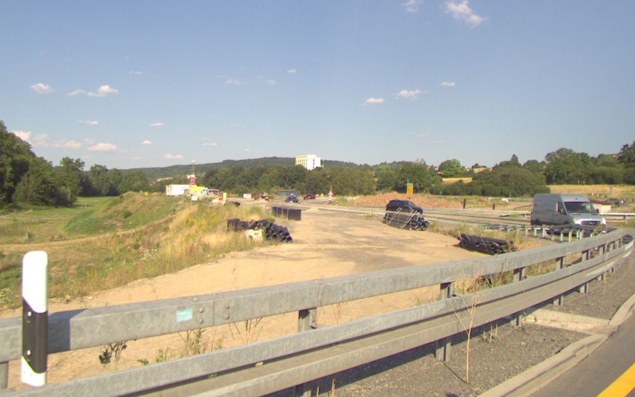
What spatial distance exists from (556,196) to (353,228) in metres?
14.4

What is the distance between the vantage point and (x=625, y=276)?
37.4 ft

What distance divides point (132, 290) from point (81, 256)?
5490cm

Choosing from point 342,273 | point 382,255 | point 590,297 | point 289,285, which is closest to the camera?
point 590,297

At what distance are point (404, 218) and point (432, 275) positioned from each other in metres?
29.6

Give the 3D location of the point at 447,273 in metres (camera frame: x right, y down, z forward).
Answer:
(4.10, 2.30, 16.89)

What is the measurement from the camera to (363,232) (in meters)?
39.2

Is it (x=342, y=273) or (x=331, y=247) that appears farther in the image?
(x=331, y=247)

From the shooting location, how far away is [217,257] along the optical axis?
73.5 ft

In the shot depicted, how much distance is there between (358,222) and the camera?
4612 cm

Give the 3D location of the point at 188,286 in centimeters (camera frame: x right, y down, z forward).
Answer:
(-331, 216, 1294)

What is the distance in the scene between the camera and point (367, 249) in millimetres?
27483

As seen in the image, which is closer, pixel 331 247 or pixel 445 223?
pixel 331 247

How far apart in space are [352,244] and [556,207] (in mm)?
13634

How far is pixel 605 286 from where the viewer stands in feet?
33.2

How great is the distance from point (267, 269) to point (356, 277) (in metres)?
3.15

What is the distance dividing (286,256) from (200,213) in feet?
181

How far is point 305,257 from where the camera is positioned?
21.7 metres

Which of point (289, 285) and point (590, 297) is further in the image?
point (289, 285)

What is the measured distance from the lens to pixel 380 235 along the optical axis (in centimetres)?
3734

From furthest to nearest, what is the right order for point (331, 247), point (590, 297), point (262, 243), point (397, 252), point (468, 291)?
point (262, 243) > point (331, 247) > point (397, 252) > point (468, 291) > point (590, 297)

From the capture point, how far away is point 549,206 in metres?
35.9

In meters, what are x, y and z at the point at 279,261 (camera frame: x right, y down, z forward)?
(-1.48, 2.33, 19.75)
